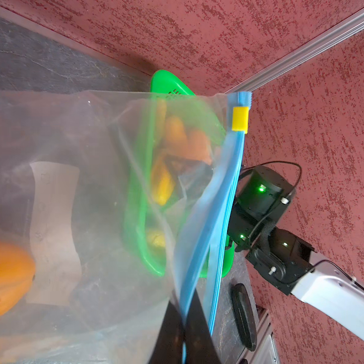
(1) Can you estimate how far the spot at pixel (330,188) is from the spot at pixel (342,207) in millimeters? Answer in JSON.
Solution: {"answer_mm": 58}
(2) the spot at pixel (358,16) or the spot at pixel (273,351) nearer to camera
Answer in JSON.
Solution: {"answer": "spot at pixel (358,16)"}
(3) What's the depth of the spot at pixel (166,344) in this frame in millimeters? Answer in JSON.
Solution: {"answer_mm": 65}
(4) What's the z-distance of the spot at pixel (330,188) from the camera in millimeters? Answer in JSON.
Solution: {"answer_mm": 590}
